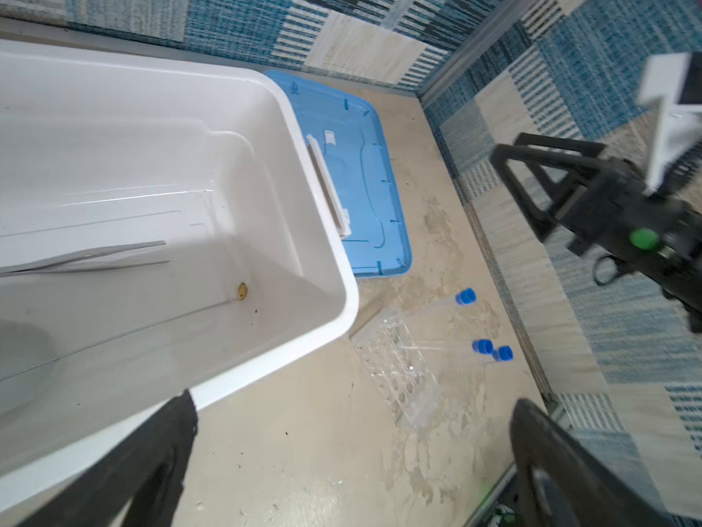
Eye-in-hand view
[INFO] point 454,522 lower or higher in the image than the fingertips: lower
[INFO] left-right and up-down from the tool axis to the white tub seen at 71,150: left 238 mm, up 21 mm
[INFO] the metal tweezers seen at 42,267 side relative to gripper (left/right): left
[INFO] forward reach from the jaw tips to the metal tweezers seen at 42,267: 196 mm
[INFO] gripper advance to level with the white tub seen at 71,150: 220 mm
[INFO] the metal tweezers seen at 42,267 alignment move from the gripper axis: left 284 mm, down 74 mm
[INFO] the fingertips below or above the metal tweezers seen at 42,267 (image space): below
